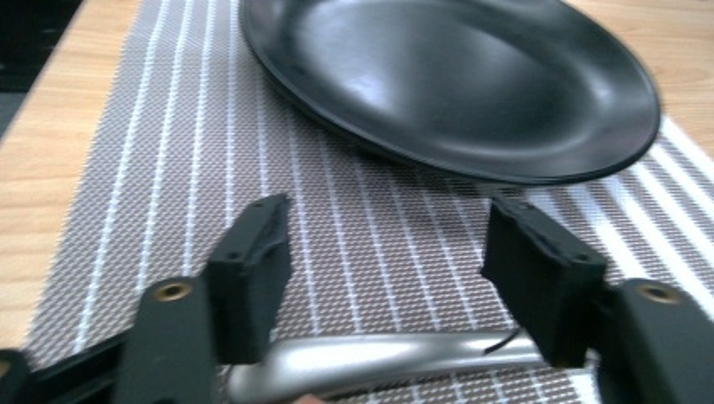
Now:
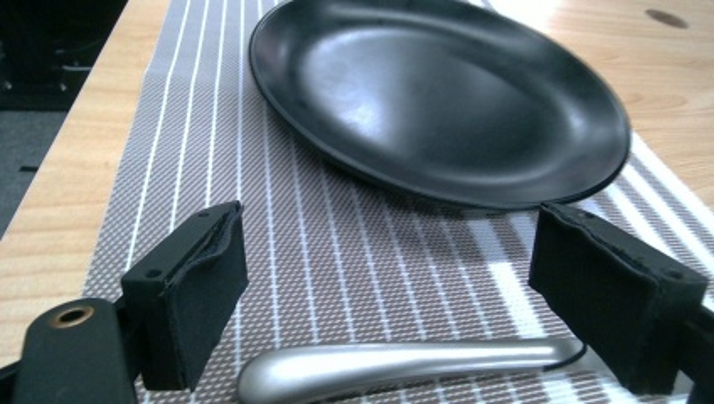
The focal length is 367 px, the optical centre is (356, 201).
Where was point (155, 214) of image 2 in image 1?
[135, 190]
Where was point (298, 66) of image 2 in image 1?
[295, 30]
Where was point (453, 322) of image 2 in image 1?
[470, 310]
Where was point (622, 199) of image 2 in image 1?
[648, 177]
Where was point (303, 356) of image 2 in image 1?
[305, 348]
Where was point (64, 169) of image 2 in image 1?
[33, 139]
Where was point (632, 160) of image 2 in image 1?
[660, 135]
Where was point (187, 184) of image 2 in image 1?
[172, 157]
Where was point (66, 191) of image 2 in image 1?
[33, 163]
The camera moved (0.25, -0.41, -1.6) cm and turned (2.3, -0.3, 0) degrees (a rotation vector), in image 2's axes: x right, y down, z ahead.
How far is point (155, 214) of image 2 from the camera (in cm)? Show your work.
In image 1: (135, 190)
Lens distortion: small
With the camera's turn undone = (135, 190) rotated by (-2.3, 0.3, 0) degrees = (138, 205)
Shift in x = 138 - 155 = -17 px
Pixels from centre = 138 - 356 = -218 px
Depth = (focal length * move right - pixels from centre * move ahead) / shift = (367 * 0.25 - (-218) * (-1.6)) / (-17) = (91.75 - 348.8) / (-17) = -257.05 / (-17) = 15.1 cm
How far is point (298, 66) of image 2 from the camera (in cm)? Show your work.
In image 1: (295, 30)
Lens distortion: small
With the camera's turn undone = (295, 30) rotated by (-2.3, 0.3, 0) degrees = (298, 48)
Shift in y = 48 - 66 = -18 px
Pixels from centre = 48 - 201 = -153 px
Depth = (focal length * move down - pixels from centre * move ahead) / shift = (367 * (-0.41) - (-153) * (-1.6)) / (-18) = (-150.47 - 244.8) / (-18) = -395.27 / (-18) = 22.0 cm
